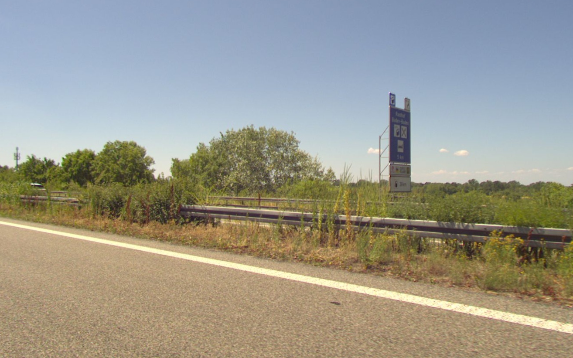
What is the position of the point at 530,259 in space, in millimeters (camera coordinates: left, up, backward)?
(-3659, -1173, -6578)

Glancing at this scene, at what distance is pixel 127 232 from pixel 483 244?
30.0ft

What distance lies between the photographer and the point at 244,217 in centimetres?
1090

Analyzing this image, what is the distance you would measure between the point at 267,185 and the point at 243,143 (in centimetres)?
530

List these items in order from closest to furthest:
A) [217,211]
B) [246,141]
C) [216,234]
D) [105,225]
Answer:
1. [216,234]
2. [217,211]
3. [105,225]
4. [246,141]

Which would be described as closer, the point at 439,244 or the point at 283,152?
the point at 439,244

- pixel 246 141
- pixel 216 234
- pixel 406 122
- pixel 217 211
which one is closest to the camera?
pixel 216 234

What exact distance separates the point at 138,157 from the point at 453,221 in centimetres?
6341

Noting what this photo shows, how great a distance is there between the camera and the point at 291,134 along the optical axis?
5130 cm

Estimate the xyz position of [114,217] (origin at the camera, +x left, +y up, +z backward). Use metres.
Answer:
(6.09, -1.33, -15.30)

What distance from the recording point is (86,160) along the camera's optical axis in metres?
69.4

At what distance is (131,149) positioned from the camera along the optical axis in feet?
243

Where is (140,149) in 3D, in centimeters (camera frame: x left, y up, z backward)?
(2586, 509, -7657)

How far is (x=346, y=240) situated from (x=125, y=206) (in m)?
8.26

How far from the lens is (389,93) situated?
95.5 ft

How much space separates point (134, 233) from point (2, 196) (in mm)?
15155

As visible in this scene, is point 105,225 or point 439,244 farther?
point 105,225

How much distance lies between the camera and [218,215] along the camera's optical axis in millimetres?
11523

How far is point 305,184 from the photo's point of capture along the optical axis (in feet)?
133

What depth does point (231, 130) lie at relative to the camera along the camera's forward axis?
55.8 m

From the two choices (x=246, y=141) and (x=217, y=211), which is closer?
(x=217, y=211)

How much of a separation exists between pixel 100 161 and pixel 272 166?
27433 mm

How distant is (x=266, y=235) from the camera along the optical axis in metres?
10.9
